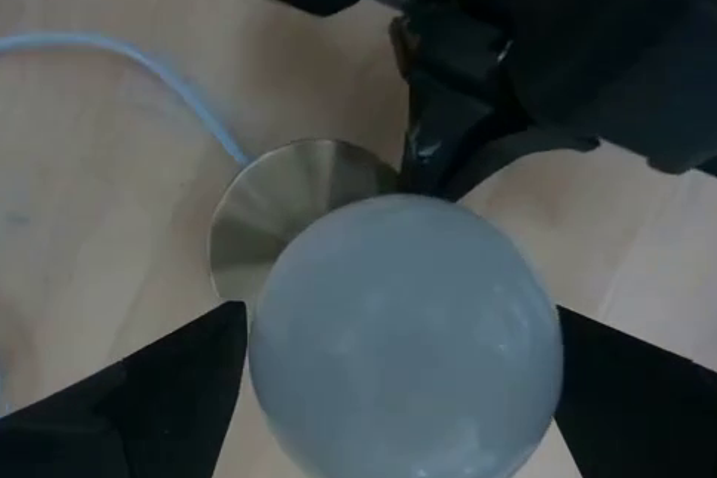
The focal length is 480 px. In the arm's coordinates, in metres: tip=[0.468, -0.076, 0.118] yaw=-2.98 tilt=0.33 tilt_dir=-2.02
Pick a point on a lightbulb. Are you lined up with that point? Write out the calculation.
Lightbulb: pixel (405, 348)
Spot straight below the gripper: (388, 316)
Error right in the image ~ -0.005 m (measured in the arm's xy plane; from this camera angle, the point appears right of the landing spot)
Error up in the image ~ 0.002 m
Image right, in the arm's axes = (cos(yaw), sin(yaw)) = (cos(-2.98), sin(-2.98)) = (-0.987, -0.161)
Image up, in the arm's axes = (-sin(yaw), cos(yaw)) = (0.161, -0.987)
Move = error right * image right + error up * image up = -0.005 * (-0.987, -0.161) + 0.002 * (0.161, -0.987) = (0.005, -0.001) m
Target = tip + move = (0.468, -0.076) + (0.005, -0.001) = (0.473, -0.077) m
Distance to move = sqrt(0.005**2 + (-0.001)**2) = 0.005 m
Lined up (within 0.02 m)? 0.005 < 0.02, so yes
